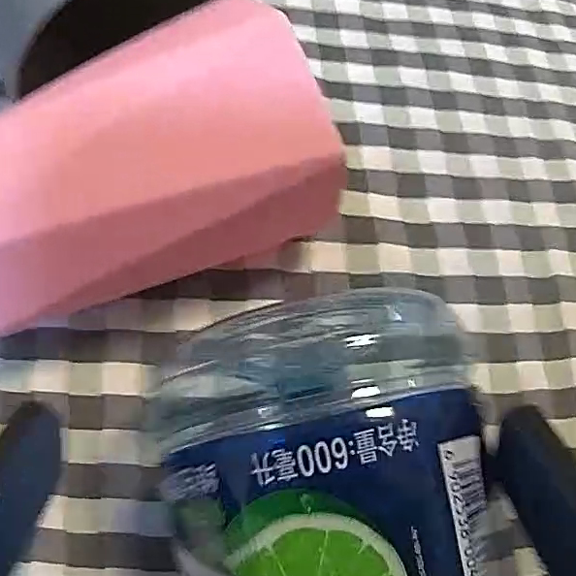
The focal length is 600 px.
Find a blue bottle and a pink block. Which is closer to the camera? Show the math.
Blue bottle: pixel (319, 431), depth ~ 9.2 cm
Pink block: pixel (190, 150), depth ~ 12.7 cm
Depths: 9.2 < 12.7
Answer: blue bottle
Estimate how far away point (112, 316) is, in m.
0.165
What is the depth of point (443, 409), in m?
0.096
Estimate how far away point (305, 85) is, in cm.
12.9
